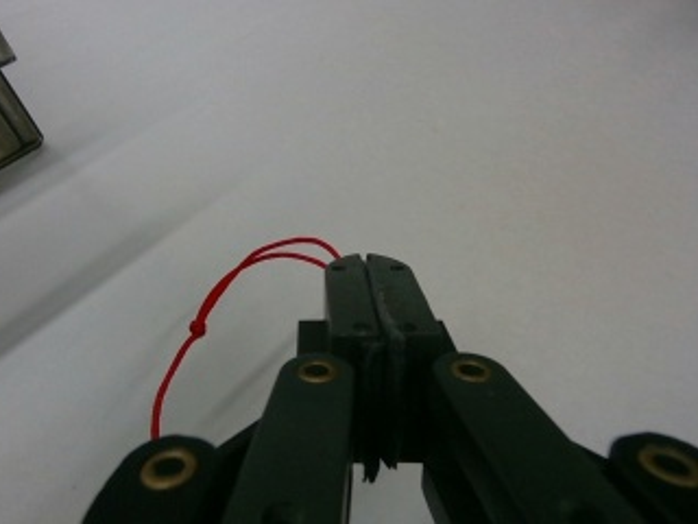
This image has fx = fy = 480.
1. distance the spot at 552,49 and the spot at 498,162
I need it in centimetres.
10.4
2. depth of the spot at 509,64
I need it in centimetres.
26.0
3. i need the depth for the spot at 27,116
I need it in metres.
0.197
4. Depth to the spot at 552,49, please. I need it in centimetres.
27.1
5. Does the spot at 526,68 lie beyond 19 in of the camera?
no
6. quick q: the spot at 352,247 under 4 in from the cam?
no
